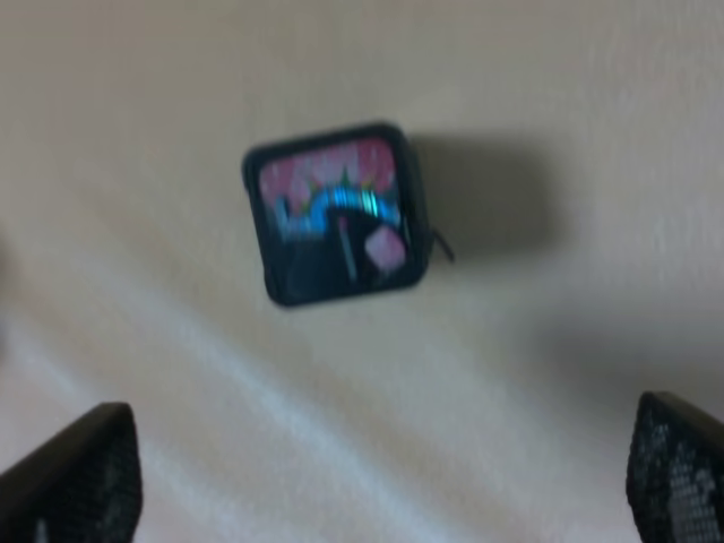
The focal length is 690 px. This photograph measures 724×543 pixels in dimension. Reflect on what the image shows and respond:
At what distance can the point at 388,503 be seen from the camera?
27.1cm

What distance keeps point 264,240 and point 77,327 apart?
132mm

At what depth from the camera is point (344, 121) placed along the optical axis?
243mm

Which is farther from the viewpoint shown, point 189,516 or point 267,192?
point 189,516

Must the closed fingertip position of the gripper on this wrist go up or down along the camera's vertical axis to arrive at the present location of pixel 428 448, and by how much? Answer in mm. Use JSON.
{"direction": "down", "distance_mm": 38}

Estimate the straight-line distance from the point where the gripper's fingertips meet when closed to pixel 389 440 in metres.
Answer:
0.15

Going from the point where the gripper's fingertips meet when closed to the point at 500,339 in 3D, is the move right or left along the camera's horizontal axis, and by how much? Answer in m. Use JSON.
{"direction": "right", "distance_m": 0.048}

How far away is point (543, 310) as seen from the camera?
0.831 ft

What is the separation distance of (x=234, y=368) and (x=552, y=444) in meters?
0.12

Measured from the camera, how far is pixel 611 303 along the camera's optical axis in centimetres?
25.1

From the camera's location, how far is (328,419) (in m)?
0.27

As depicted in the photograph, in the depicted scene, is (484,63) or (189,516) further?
(189,516)

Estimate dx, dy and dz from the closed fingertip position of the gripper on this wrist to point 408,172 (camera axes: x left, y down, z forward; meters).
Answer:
(-0.008, -0.054, 0.047)

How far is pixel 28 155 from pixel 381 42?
136mm

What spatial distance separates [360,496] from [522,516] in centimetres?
6.3

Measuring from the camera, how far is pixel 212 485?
276mm

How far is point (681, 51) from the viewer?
0.23 m

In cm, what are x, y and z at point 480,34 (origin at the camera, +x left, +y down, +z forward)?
(-3.9, -8.0, 23.4)

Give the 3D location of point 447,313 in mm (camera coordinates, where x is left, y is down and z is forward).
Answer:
(-31, 15, 257)

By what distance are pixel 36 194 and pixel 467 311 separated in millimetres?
167

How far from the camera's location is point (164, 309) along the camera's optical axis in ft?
0.86

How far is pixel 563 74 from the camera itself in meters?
0.24

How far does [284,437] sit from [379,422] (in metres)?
0.04

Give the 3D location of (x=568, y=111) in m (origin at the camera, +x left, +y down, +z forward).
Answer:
(-0.070, -0.055, 0.239)

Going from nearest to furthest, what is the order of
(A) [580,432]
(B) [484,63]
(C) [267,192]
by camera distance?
(C) [267,192]
(B) [484,63]
(A) [580,432]

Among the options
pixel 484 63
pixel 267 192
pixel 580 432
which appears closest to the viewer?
pixel 267 192

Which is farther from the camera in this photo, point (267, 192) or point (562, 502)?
point (562, 502)
